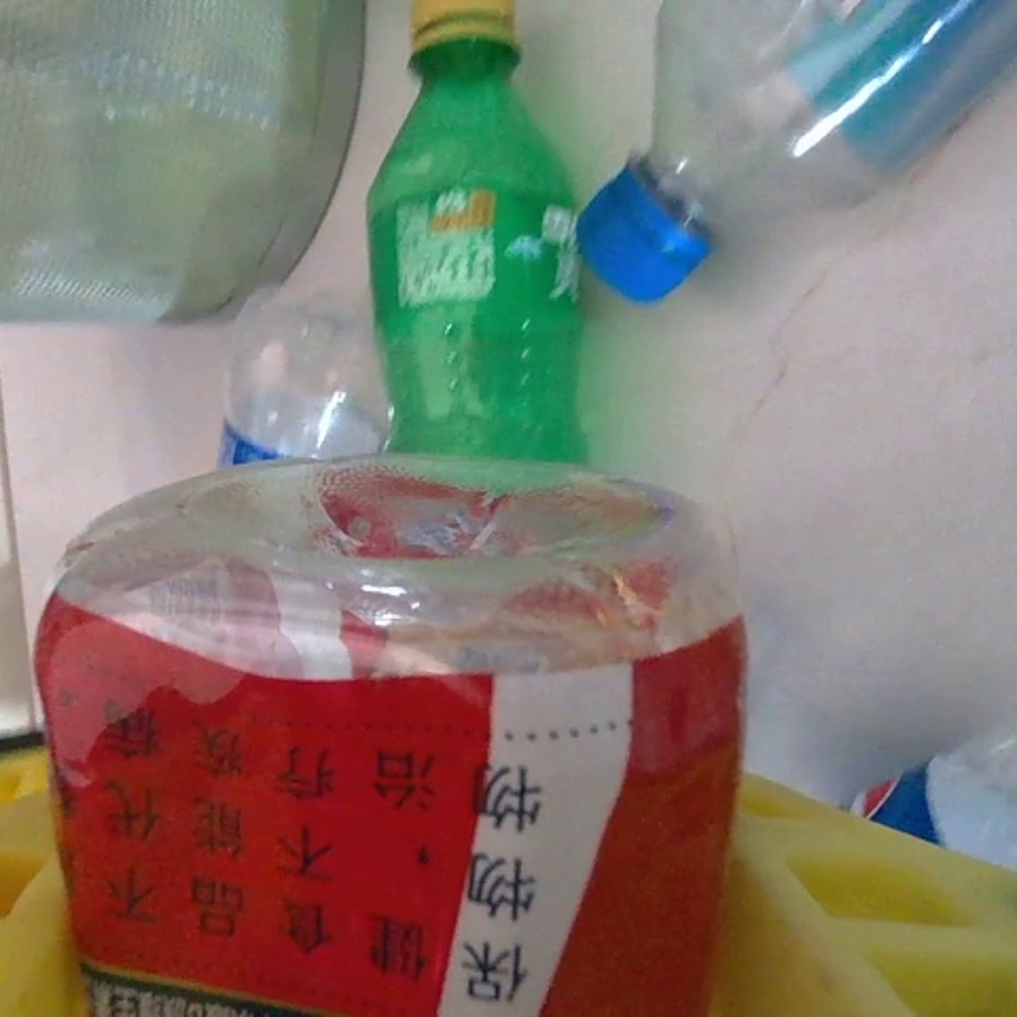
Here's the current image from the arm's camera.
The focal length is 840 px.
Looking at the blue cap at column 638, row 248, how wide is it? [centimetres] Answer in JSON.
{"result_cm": 2.9}
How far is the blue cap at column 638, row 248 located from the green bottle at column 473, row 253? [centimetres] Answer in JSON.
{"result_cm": 4.2}
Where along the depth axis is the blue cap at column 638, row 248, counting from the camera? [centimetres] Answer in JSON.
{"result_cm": 19.5}
